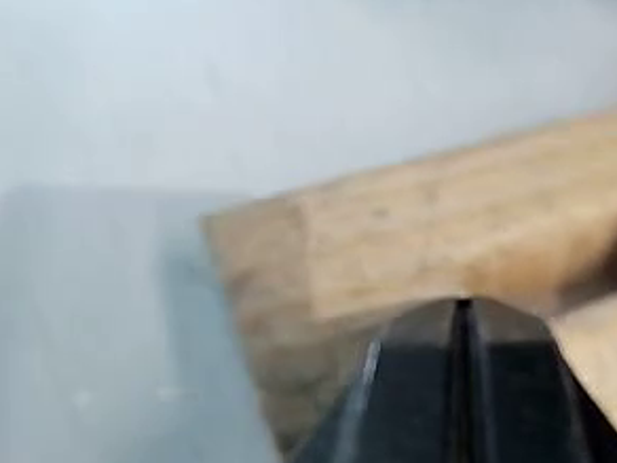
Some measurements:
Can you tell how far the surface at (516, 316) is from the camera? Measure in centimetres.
8.2

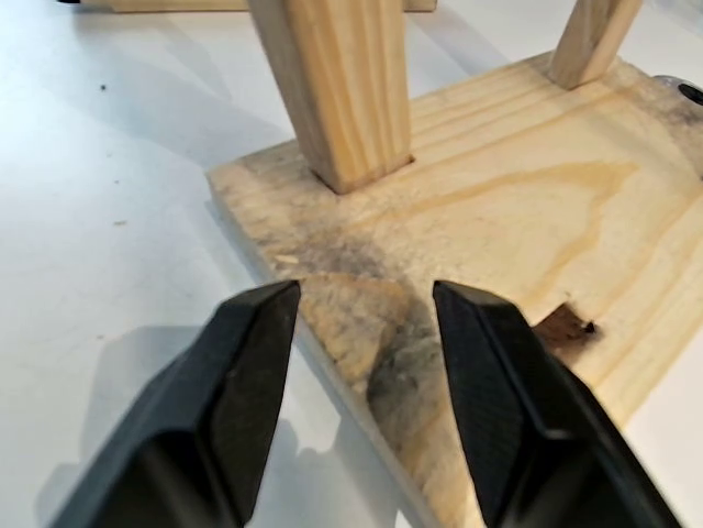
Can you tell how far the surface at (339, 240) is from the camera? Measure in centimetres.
12.1

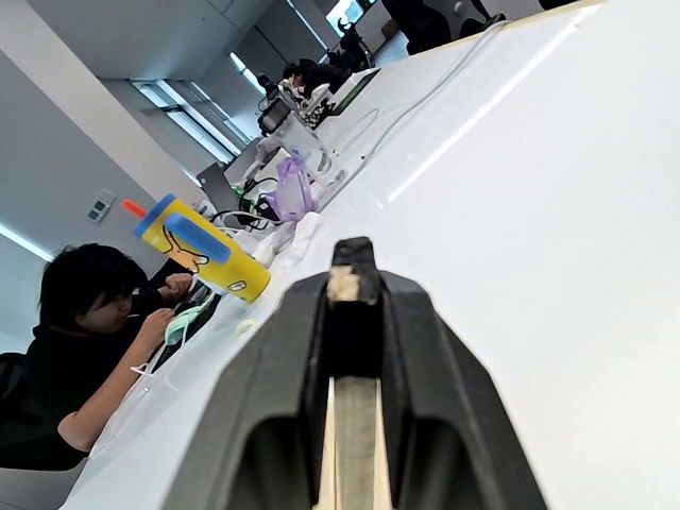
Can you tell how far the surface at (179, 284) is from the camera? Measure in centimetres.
110.0

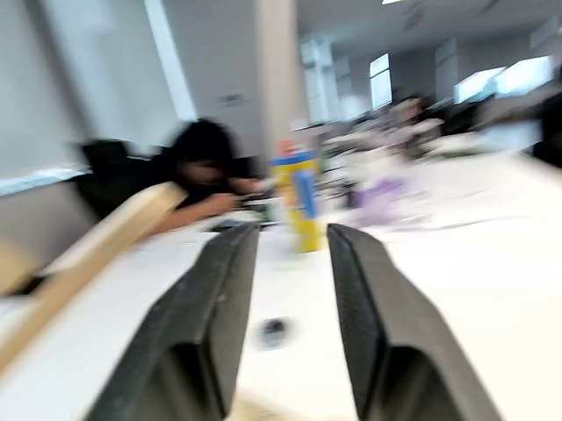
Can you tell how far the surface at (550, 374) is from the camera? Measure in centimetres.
24.0

